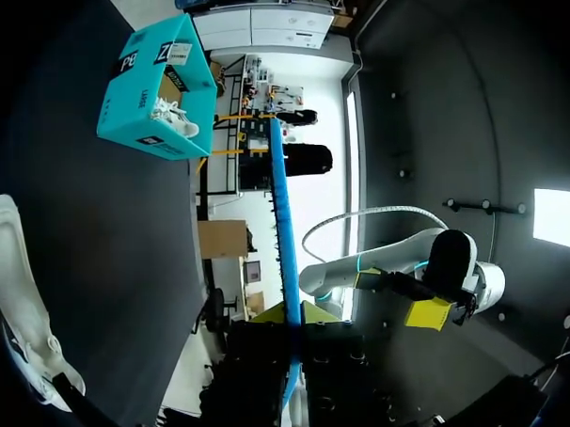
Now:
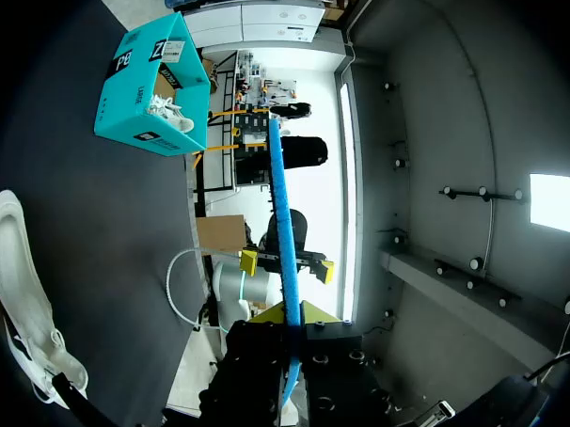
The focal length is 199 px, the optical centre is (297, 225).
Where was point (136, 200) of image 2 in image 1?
[138, 203]
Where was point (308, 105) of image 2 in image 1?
[314, 113]
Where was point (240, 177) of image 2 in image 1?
[243, 182]
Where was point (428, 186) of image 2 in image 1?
[432, 198]
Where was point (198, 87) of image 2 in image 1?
[205, 92]
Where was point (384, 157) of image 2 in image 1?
[388, 167]
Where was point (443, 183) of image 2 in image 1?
[447, 196]
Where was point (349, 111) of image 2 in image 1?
[355, 120]
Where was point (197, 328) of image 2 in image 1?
[195, 331]
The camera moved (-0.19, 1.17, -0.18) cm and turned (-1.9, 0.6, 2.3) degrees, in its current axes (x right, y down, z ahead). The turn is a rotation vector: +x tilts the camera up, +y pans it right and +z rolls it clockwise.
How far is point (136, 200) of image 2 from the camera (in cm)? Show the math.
In image 1: (138, 203)
Lens distortion: too large to triangulate
Estimated depth: about 40.2 cm
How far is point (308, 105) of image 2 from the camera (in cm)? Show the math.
In image 1: (314, 113)
Lens distortion: too large to triangulate
Estimated depth: about 234.0 cm
